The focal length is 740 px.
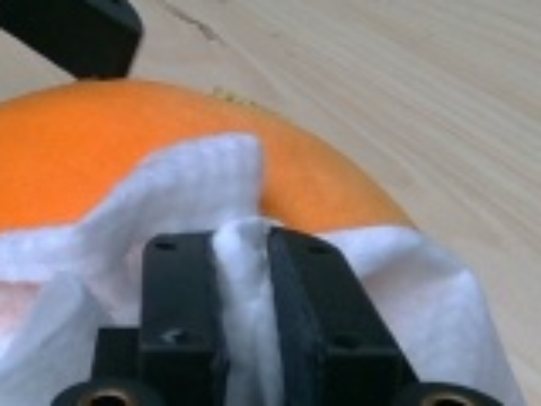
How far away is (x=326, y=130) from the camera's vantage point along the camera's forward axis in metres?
0.29

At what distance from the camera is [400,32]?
0.35 m

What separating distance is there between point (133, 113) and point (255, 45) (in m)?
0.22

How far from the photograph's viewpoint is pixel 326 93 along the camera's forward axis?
0.32 metres

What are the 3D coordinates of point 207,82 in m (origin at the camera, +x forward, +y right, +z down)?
(0.329, -0.029, -0.053)

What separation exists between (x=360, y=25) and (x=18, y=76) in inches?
6.47

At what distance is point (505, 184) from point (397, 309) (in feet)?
0.58

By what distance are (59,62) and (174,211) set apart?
100 millimetres

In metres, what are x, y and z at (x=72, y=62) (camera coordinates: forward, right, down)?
(0.189, -0.052, -0.037)

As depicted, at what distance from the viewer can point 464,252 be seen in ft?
0.79

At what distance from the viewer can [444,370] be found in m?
0.10

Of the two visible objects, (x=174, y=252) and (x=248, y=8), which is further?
(x=248, y=8)

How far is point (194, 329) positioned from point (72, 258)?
32 millimetres

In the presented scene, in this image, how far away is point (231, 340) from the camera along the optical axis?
0.291 ft

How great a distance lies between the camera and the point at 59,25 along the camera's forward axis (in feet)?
0.60

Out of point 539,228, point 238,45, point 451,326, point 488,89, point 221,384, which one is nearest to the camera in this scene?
point 221,384

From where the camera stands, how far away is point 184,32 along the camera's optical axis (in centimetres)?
36.7

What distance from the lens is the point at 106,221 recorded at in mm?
102

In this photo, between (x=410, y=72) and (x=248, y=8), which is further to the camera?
(x=248, y=8)

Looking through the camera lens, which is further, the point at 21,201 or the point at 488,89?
the point at 488,89

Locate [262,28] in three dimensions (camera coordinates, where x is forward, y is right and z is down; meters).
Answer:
(0.361, -0.006, -0.084)

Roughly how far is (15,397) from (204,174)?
1.73 inches

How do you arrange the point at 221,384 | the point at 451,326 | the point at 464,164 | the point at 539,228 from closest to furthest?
the point at 221,384, the point at 451,326, the point at 539,228, the point at 464,164
